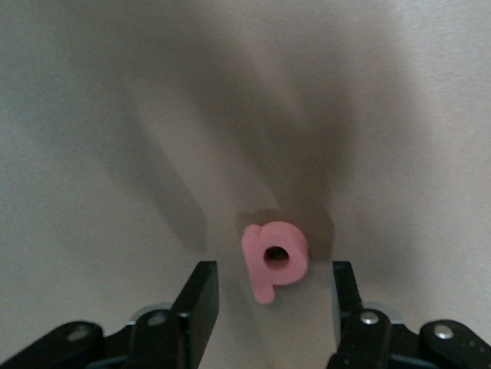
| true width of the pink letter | 1.0 in |
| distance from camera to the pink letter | 6.2 in |
